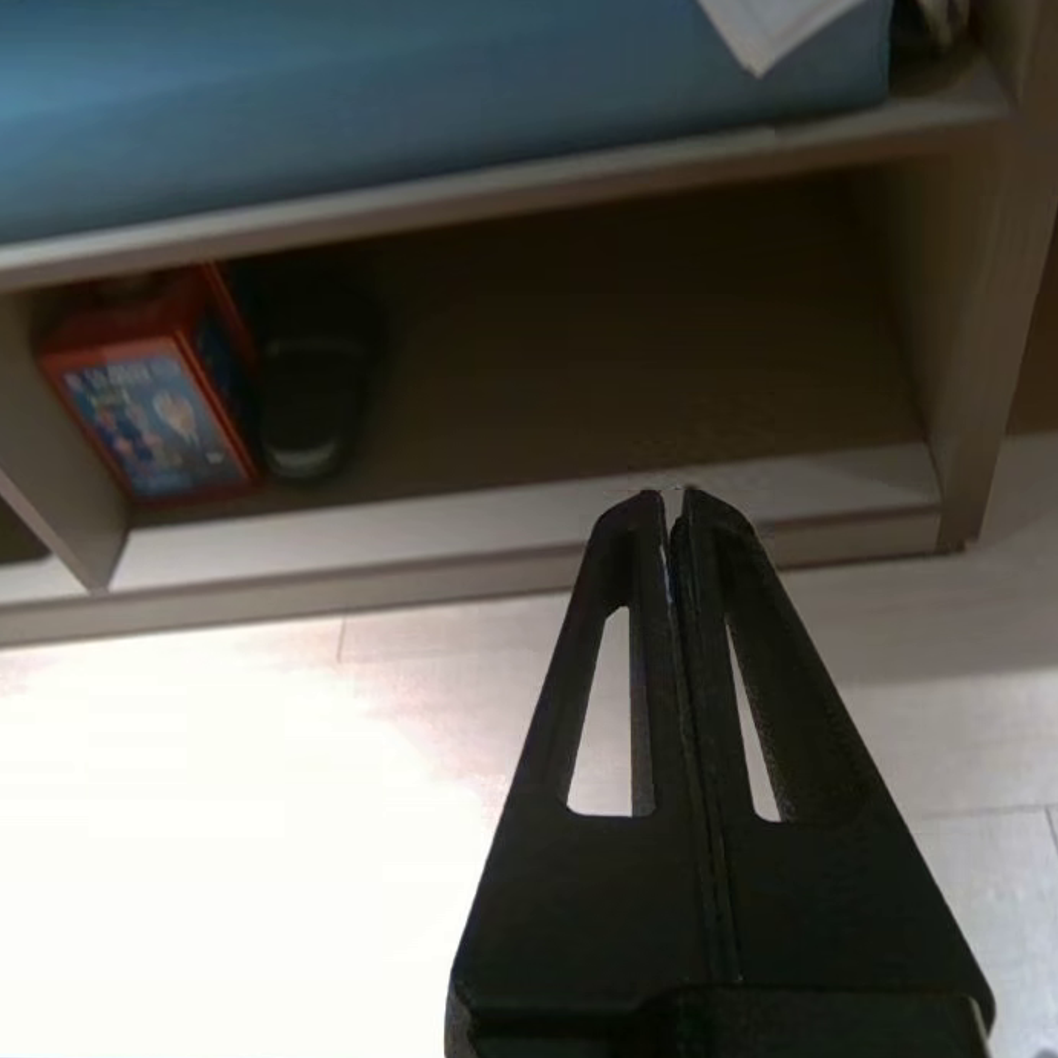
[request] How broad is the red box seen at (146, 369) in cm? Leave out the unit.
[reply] 16.0
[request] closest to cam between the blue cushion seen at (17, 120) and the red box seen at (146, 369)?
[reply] blue cushion
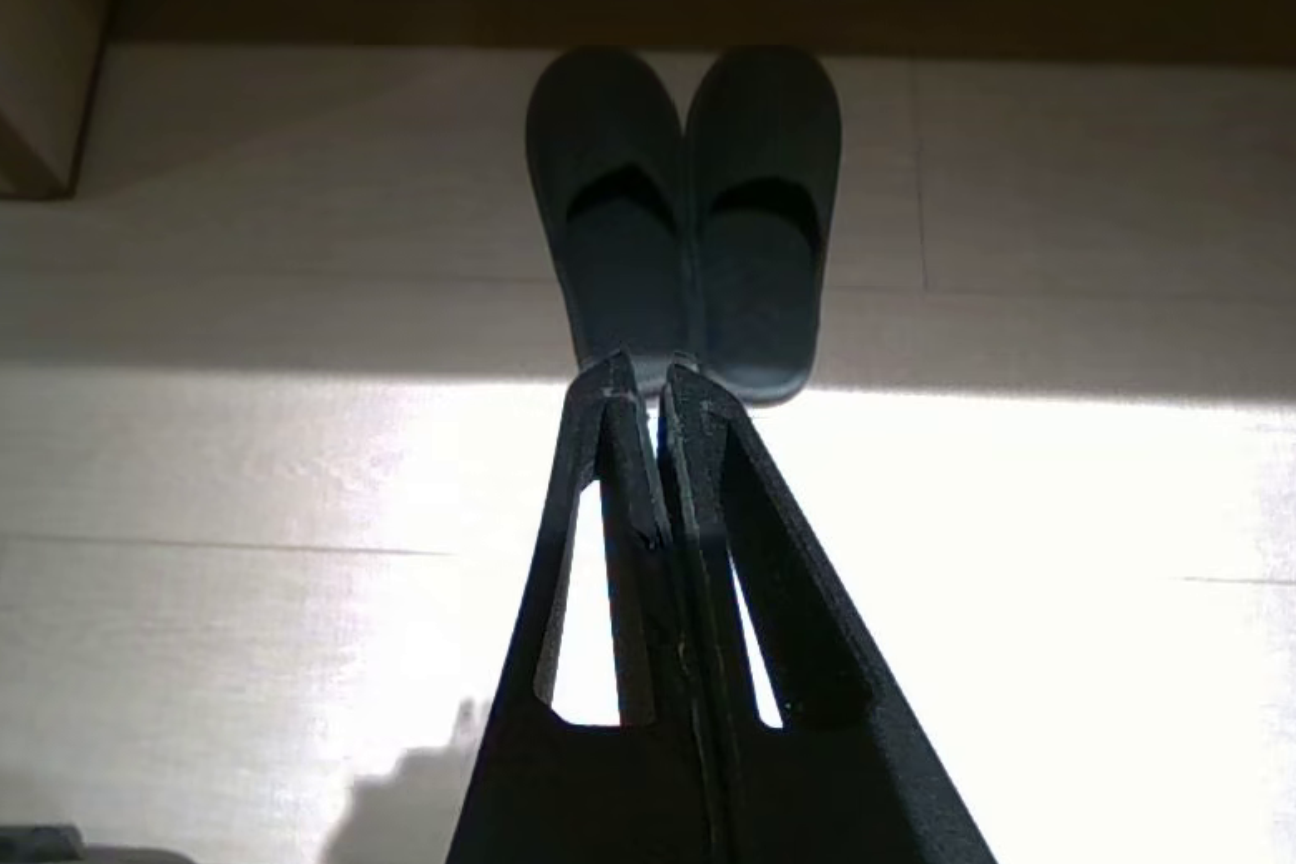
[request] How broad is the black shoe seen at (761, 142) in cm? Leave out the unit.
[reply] 9.2
